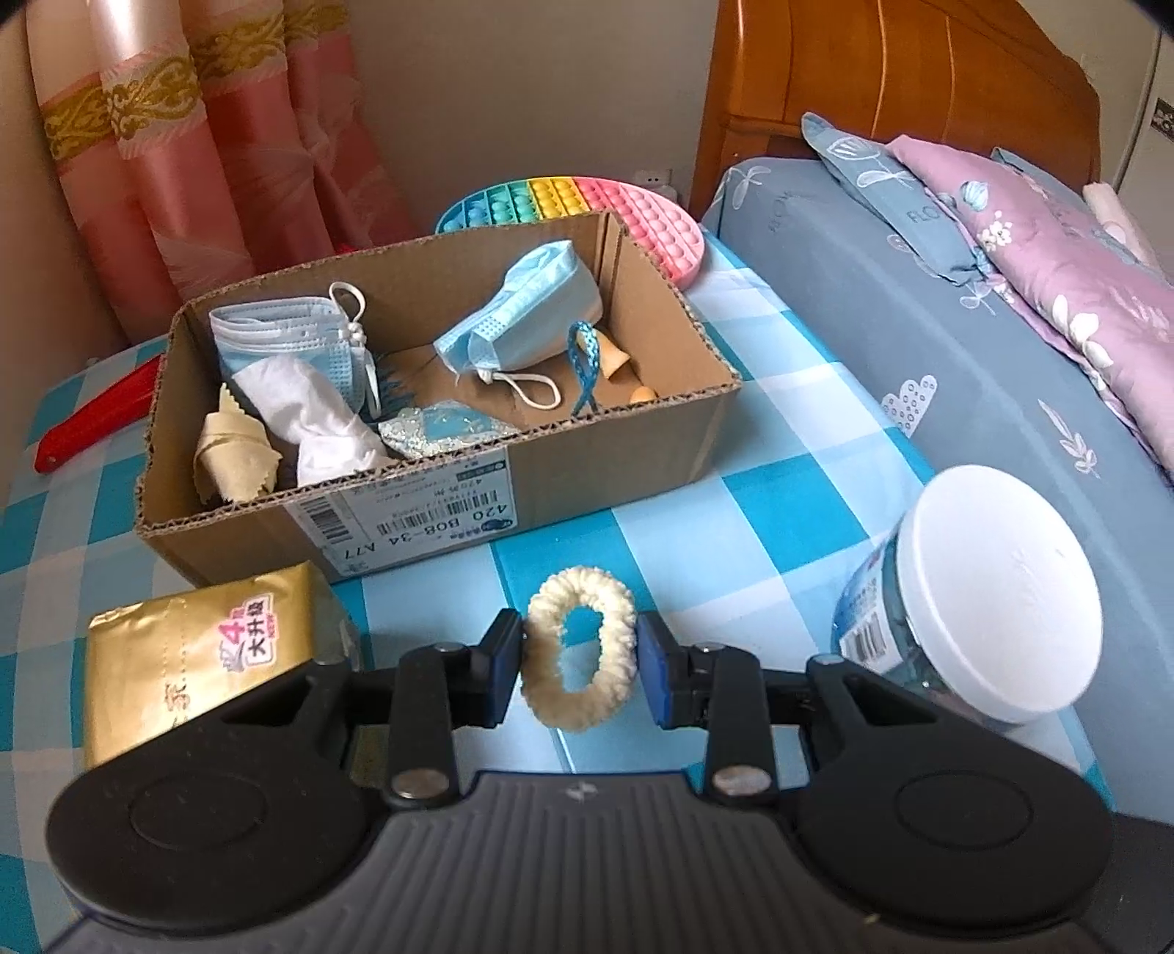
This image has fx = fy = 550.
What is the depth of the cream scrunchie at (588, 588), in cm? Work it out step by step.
Actual span ≈ 4.8 cm
Edges: (578, 566), (578, 731)
Span in pixels = 731 - 566 = 165 px
Depth = focal length · actual span / span in pixels = 550 · 4.8 / 165 = 16.0 cm
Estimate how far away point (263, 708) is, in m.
0.074
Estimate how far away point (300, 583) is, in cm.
14.4
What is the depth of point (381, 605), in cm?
20.4
